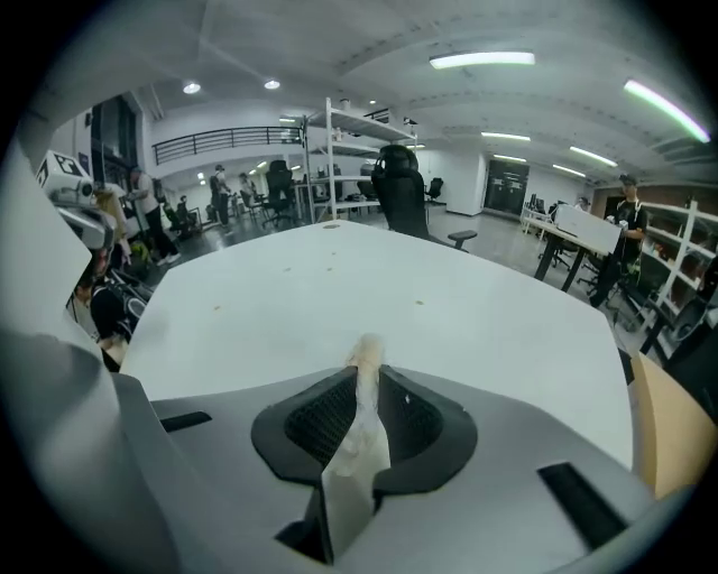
<question>From the camera, how far is the spot at pixel (284, 176) in feet?</question>
<answer>Measured from the camera, the spot at pixel (284, 176) is 8.4 feet away.</answer>
<question>depth of the spot at pixel (394, 324)
Give it in feet.</question>
<answer>The camera is separated from the spot at pixel (394, 324) by 0.6 feet.</answer>
<question>What's the distance to the spot at pixel (422, 424) from the camera position in feet?</question>
<answer>The spot at pixel (422, 424) appears at a camera distance of 0.2 feet.</answer>
<question>Would you say the spot at pixel (469, 169) is behind the spot at pixel (499, 336), depth-wise, from the camera's view? (yes/no)</question>
<answer>Yes</answer>
